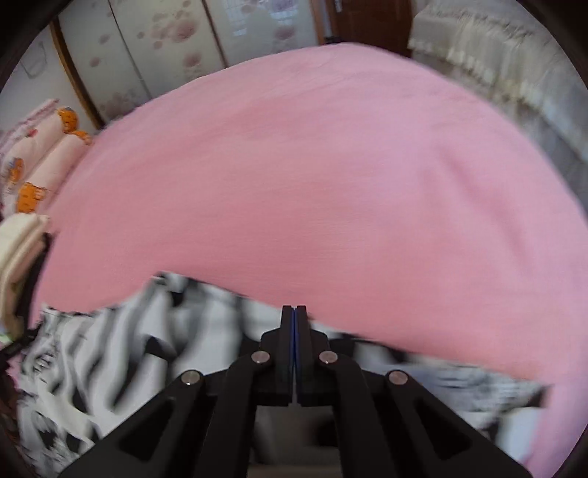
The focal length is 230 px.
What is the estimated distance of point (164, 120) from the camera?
46.6 centimetres

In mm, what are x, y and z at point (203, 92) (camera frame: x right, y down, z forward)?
(-283, -497, 536)

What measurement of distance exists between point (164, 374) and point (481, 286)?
209 millimetres

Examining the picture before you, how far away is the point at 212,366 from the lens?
0.11m

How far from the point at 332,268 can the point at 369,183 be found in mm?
85

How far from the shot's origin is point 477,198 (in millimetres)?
144

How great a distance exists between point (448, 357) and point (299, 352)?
89mm

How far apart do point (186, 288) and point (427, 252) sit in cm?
16.7

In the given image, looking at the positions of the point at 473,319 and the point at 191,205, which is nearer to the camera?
the point at 473,319

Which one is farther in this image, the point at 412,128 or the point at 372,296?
the point at 412,128

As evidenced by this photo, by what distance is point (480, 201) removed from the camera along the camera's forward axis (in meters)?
0.14

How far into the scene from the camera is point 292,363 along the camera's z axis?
7.8 centimetres

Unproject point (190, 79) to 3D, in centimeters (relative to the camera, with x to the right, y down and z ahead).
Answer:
(-82.6, -138.2, 127.2)

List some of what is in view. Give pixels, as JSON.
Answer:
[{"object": "garment", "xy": [110, 349]}]

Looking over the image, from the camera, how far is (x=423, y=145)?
0.635 ft

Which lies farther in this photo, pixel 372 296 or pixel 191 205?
pixel 191 205

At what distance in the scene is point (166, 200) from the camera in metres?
0.23

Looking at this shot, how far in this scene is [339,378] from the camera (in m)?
0.06
